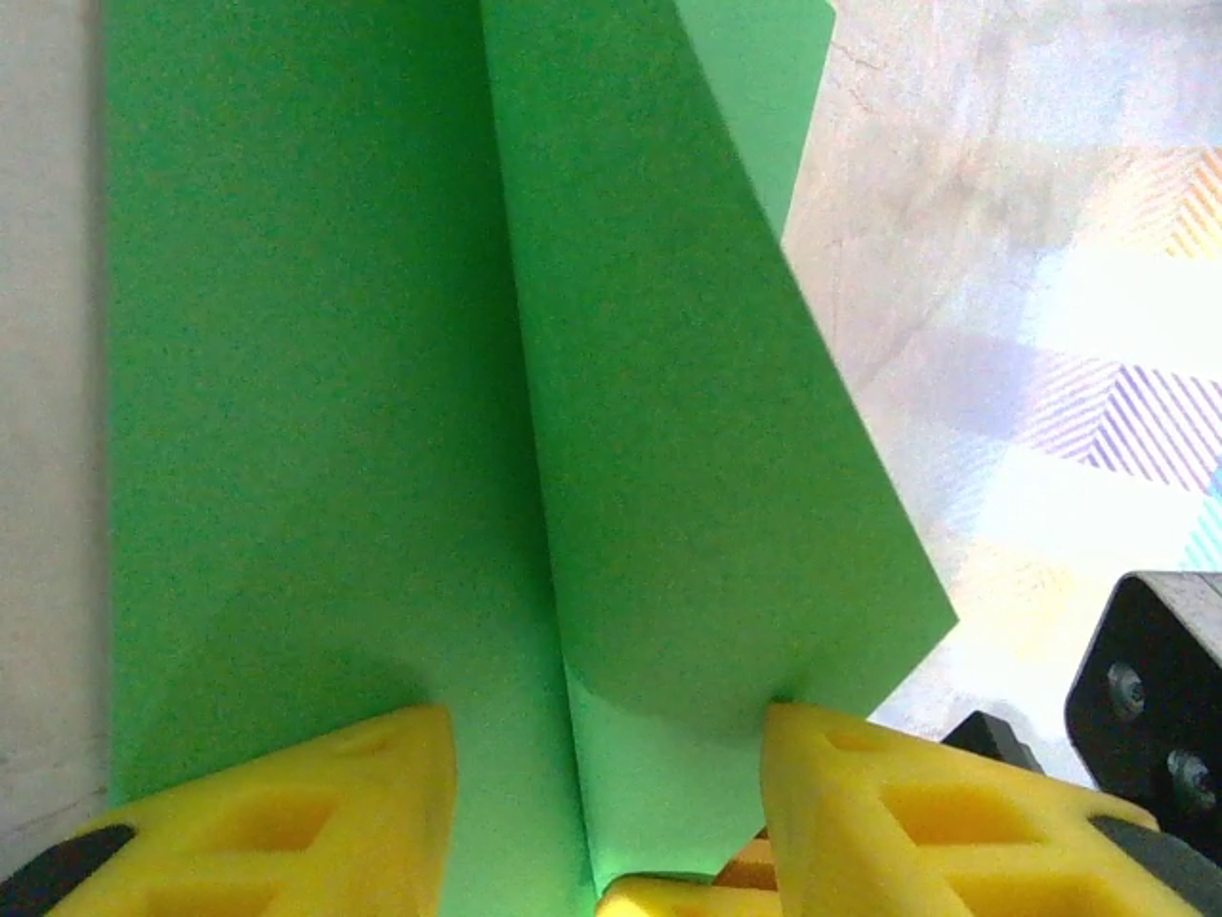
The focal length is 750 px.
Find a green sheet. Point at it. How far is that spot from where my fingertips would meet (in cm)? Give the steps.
Where the fingertips would meet: at (606, 744), depth ~ 9.3 cm
Green sheet: at (337, 554), depth ~ 8.0 cm
Forward = object depth - fingertip depth = 8.0 - 9.3 = -1.3 cm
Right of the fingertips ~ -2.9 cm
Down from the fingertips ~ -2.5 cm
Distance = sqrt(forward**2 + right**2 + down**2) = sqrt((-1.3)**2 + (-2.9)**2 + (-2.5)**2) = 4.0 cm
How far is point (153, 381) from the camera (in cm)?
6.1
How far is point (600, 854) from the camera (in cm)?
13.1
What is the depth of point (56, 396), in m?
0.06
